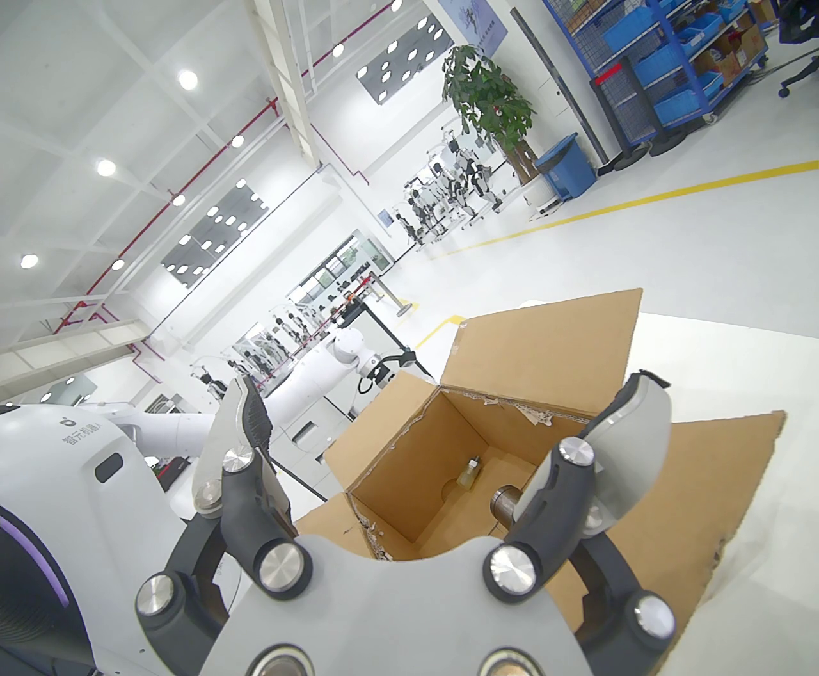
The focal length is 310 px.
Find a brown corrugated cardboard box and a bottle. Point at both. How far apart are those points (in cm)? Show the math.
Brown corrugated cardboard box: pixel (524, 379), depth ≈ 35.9 cm
Bottle: pixel (468, 477), depth ≈ 52.6 cm
Gap across the image ≈ 19.0 cm
Depth gap = 52.6 - 35.9 = 16.7 cm
Straight-line distance = √(gap across the image² + depth gap²) = √(19.0² + 16.7²) = 25.3 cm
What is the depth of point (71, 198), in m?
3.675
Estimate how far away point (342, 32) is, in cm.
489.3
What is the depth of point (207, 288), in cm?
553.6
